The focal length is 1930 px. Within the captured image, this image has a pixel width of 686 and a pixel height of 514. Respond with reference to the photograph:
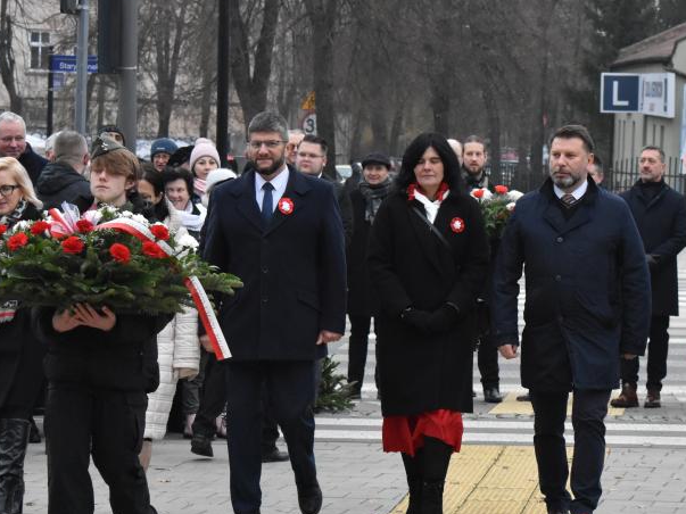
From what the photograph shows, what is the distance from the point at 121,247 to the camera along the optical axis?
7657 mm

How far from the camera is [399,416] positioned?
9.35 meters

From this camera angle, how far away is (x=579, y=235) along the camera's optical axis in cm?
927

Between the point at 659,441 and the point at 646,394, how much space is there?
2.47 m

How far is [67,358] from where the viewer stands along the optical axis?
7967 mm

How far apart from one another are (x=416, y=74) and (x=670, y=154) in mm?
24790

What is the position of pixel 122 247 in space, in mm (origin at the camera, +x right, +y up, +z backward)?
(-865, 37, -7665)

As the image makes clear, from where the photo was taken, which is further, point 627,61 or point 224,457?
point 627,61

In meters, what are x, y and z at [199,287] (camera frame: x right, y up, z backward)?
(-0.60, -0.13, -8.23)

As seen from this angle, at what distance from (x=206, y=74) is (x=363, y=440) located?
2155 centimetres

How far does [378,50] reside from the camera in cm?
3354

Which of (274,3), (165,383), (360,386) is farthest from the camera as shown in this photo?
(274,3)

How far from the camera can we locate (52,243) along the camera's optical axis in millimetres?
7798

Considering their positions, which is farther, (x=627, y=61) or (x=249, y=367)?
(x=627, y=61)

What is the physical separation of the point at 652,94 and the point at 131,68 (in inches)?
1574

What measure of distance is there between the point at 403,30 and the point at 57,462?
2627cm

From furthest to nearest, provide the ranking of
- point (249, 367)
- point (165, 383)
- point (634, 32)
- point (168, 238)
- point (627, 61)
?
point (634, 32) > point (627, 61) > point (165, 383) > point (249, 367) > point (168, 238)

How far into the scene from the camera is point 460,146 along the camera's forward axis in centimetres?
1780

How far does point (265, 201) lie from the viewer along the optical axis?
9552 millimetres

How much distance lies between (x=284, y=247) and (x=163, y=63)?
28941 millimetres

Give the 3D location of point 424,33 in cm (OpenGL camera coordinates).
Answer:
(145, 395, -3421)

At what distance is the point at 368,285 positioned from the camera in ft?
48.0
